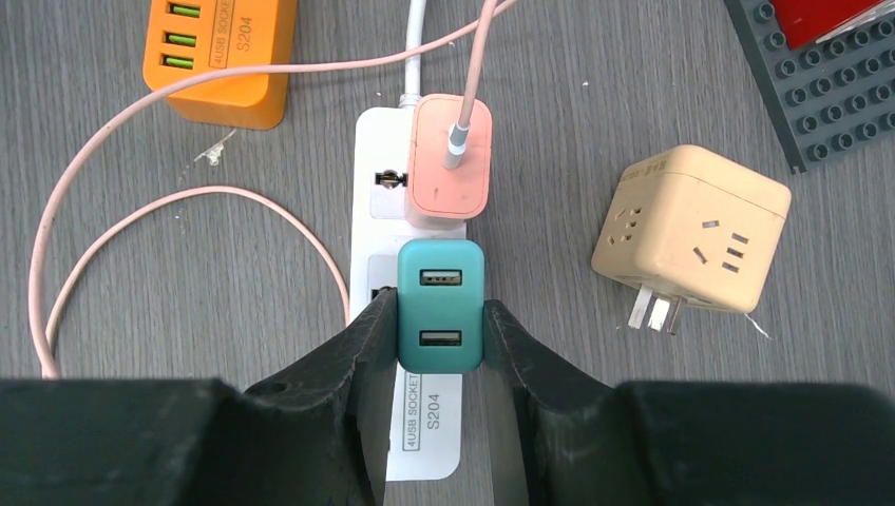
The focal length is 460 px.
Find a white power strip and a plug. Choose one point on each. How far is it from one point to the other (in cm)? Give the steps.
White power strip: pixel (426, 405), depth: about 19.3 cm
Plug: pixel (691, 231), depth: about 18.3 cm
Difference across the image: about 13.0 cm
Depth difference = 19.3 - 18.3 = 1.0 cm
Straight-line distance = sqrt(difference across the image^2 + depth difference^2) = sqrt(13.0^2 + 1.0^2) = 13.0 cm
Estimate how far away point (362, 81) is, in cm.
22.4
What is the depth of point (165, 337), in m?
0.209
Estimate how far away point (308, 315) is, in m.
0.218
